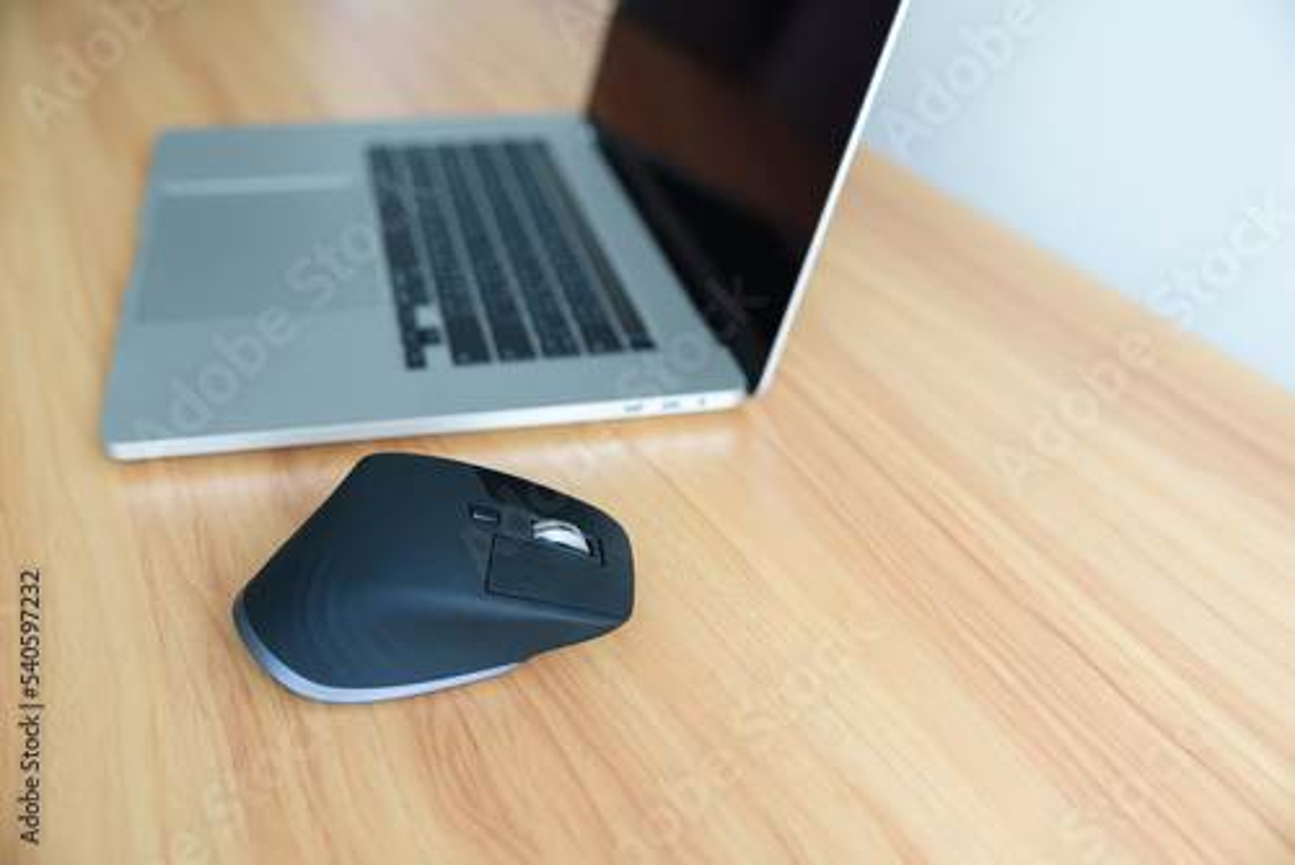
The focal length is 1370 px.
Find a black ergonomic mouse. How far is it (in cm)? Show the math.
Location: (431, 584)
Edge pixels: (234, 615), (628, 547)
Span in the image = sqrt((628 - 234)^2 + (615 - 547)^2) = 400 px
Real span ≈ 11.7 cm
Depth = focal length * real span / span in the image = 1370 * 11.7 / 400 = 40.1 cm
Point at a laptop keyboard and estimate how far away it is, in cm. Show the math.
Location: (495, 257)
Edge pixels: (369, 154), (630, 350)
Span in the image = sqrt((630 - 369)^2 + (350 - 154)^2) = 326 px
Real span ≈ 13.7 cm
Depth = focal length * real span / span in the image = 1370 * 13.7 / 326 = 57.6 cm
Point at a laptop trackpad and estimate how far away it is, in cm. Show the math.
Location: (257, 252)
Edge pixels: (148, 262), (379, 244)
Span in the image = sqrt((379 - 148)^2 + (262 - 244)^2) = 232 px
Real span ≈ 9.4 cm
Depth = focal length * real span / span in the image = 1370 * 9.4 / 232 = 55.5 cm
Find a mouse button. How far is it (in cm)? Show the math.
Location: (558, 578)
Edge pixels: (490, 560), (633, 599)
Span in the image = sqrt((633 - 490)^2 + (599 - 560)^2) = 148 px
Real span ≈ 4.5 cm
Depth = focal length * real span / span in the image = 1370 * 4.5 / 148 = 41.7 cm
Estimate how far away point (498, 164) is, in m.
0.652
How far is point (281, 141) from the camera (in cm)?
64.0
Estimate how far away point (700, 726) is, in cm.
41.6
